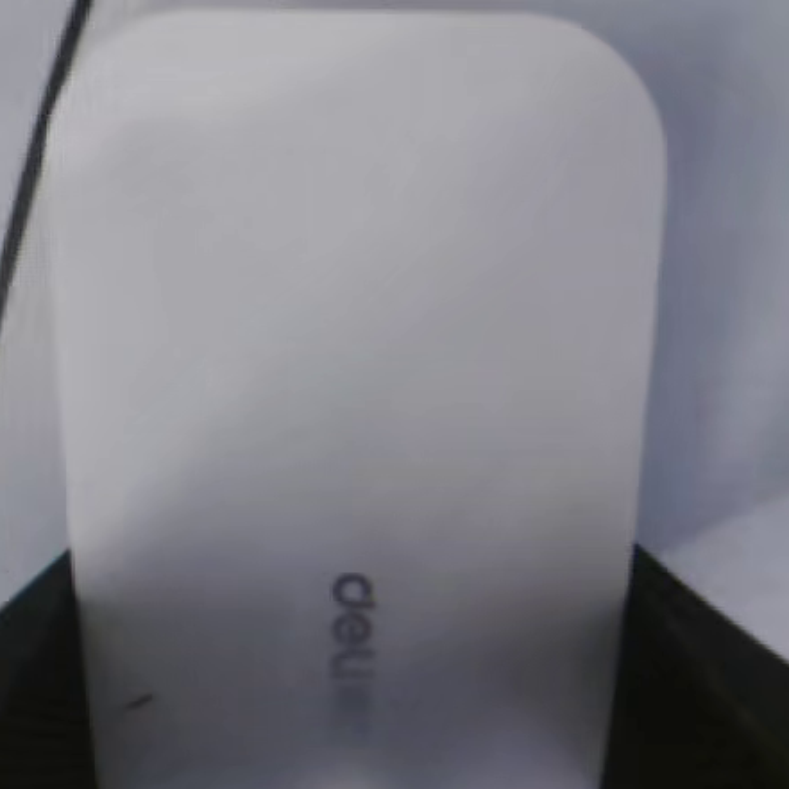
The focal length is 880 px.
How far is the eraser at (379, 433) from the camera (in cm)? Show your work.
True span ≈ 6.0 cm
Opposite edges: (63, 433), (643, 433)
Span in the image = 643 - 63 = 580 px
Distance from the camera = focal length * true span / span in the image = 880 * 6.0 / 580 = 9.1 cm
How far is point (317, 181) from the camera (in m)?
0.084
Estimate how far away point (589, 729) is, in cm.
10.1
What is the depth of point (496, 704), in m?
0.099
